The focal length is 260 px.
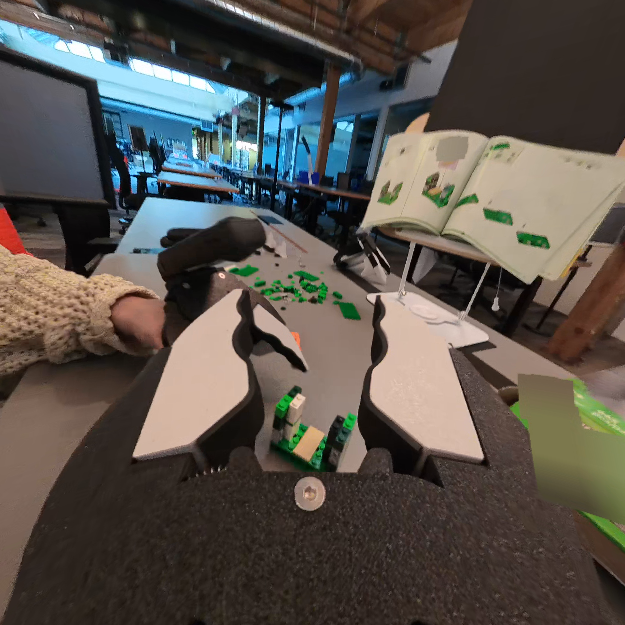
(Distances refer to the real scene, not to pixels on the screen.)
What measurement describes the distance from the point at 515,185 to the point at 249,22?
513.8 cm

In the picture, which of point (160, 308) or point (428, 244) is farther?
point (428, 244)

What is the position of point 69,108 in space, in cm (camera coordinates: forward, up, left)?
(64.9, 50.4, 60.0)

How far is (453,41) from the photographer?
12.535 feet

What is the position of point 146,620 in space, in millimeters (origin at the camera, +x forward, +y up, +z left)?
(36, -43, 23)

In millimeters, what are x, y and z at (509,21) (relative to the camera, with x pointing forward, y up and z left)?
(433, 479, -326)

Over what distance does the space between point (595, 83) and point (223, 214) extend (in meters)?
1.374

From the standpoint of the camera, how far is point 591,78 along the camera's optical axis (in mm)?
382

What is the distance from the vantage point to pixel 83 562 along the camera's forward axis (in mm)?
44

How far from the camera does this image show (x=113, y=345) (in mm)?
275

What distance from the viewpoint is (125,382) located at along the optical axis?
0.288 meters

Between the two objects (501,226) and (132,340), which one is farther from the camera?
(501,226)

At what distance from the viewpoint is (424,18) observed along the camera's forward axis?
13.283 ft

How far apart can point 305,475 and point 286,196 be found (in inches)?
211.94

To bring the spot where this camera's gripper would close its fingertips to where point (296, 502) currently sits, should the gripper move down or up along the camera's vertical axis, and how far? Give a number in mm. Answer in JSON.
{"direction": "down", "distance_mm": 45}

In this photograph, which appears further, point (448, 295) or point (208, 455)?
point (448, 295)

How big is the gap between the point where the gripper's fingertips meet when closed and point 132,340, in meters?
0.238

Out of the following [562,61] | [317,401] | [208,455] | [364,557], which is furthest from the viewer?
[562,61]

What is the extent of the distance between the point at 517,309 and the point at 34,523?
88.39 inches

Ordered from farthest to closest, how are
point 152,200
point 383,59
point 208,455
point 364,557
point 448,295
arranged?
point 383,59, point 448,295, point 152,200, point 208,455, point 364,557

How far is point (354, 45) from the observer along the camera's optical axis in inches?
166.42

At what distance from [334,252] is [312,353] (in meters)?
0.673

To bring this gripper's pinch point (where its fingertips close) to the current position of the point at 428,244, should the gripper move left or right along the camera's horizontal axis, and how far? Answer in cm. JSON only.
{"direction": "right", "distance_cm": 22.9}

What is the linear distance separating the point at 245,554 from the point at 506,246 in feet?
1.648

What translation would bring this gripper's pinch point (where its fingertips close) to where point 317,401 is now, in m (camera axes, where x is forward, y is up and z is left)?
(0.166, -0.114, -0.005)

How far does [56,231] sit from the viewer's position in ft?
9.362

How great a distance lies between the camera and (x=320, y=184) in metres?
4.561
